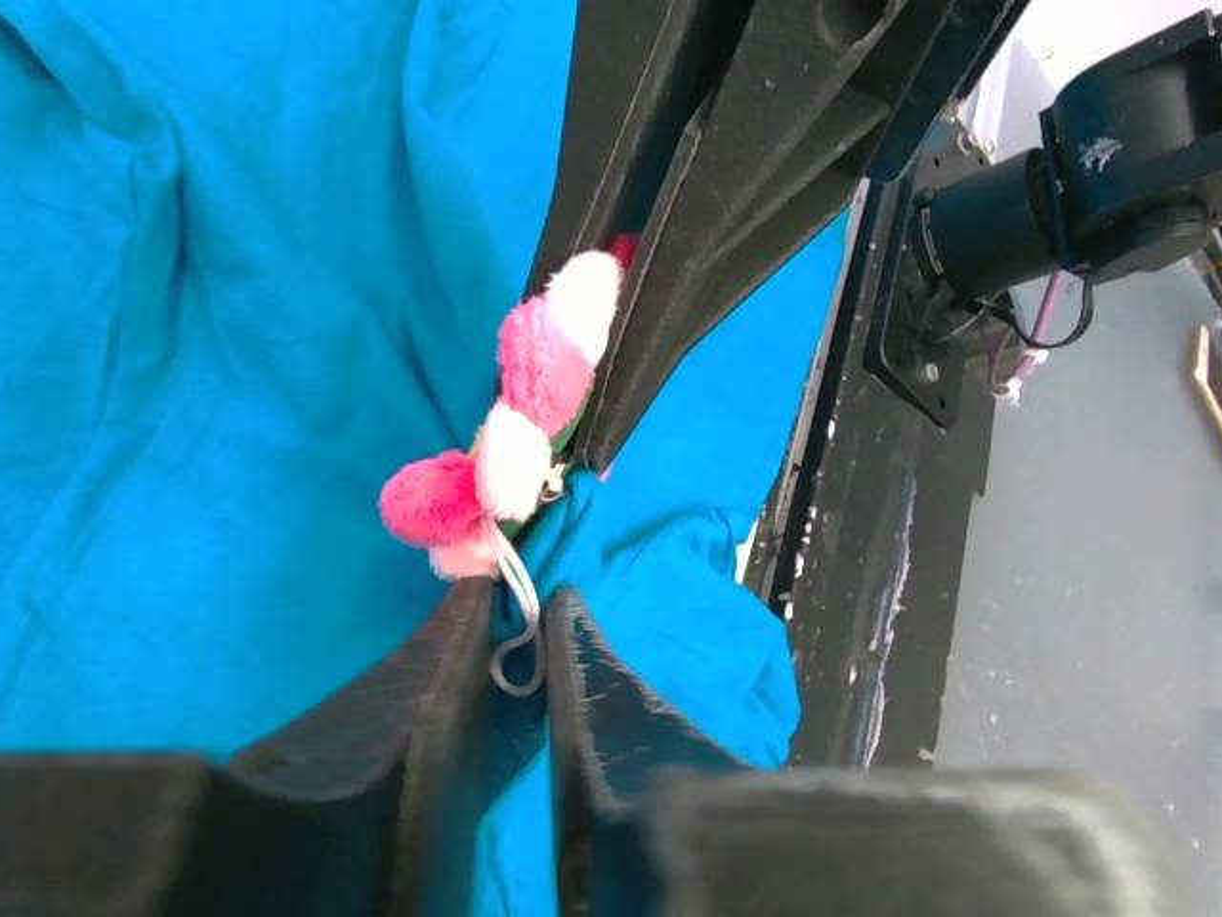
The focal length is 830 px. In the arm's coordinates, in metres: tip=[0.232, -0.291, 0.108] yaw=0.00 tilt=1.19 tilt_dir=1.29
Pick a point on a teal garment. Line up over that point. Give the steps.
Teal garment: pixel (142, 228)
Going straight down, the gripper lands at: (338, 624)
Gap right in the image ≈ -0.062 m
Gap up in the image ≈ 0.092 m
Image right, in the arm's axes = (cos(yaw), sin(yaw)) = (cos(0.00), sin(0.00)) = (1.000, 0.000)
Image up, in the arm's axes = (-sin(yaw), cos(yaw)) = (0.000, 1.000)
Move = gap right * image right + gap up * image up = -0.062 * (1.000, 0.000) + 0.092 * (0.000, 1.000) = (-0.062, 0.092) m
Goal = tip + move = (0.232, -0.291) + (-0.062, 0.092) = (0.170, -0.199) m
Length of the move = sqrt((-0.062)^2 + 0.092^2) = 0.111 m
Lined up before moving (within 0.02 m)? 0.111 >= 0.02, so no
